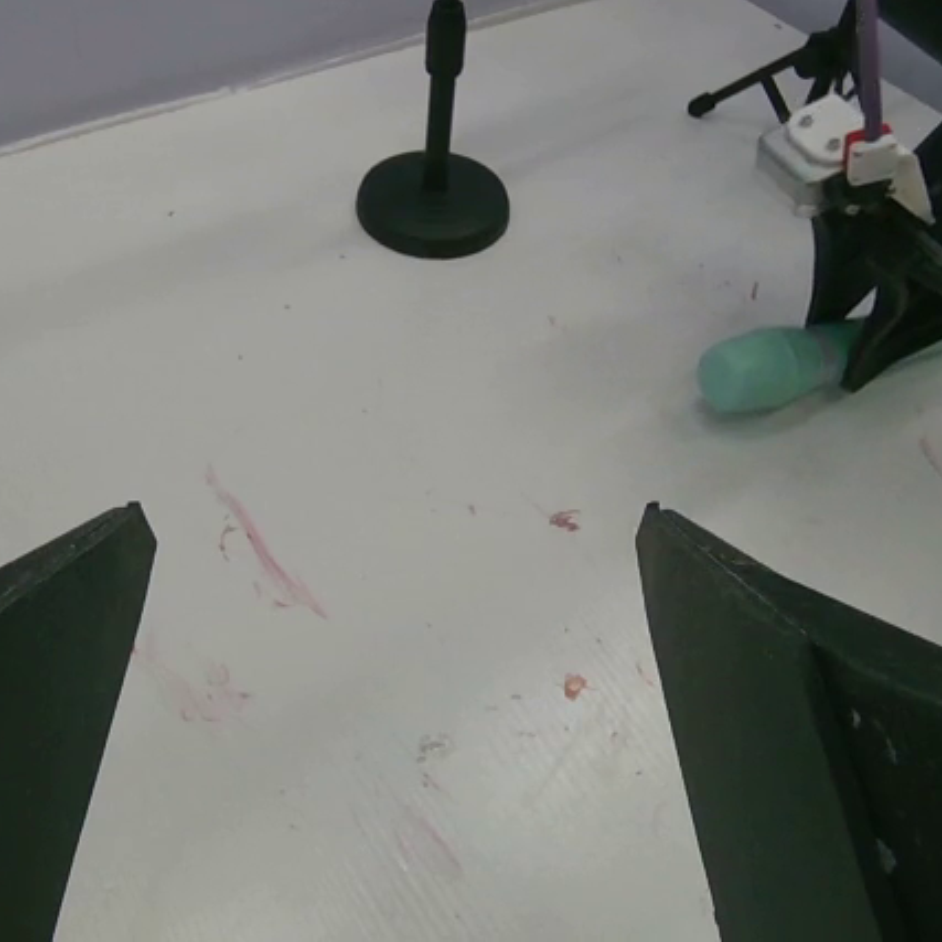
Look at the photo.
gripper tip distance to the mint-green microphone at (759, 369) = 38 cm
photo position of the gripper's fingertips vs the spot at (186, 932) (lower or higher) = higher
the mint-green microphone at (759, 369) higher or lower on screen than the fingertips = higher
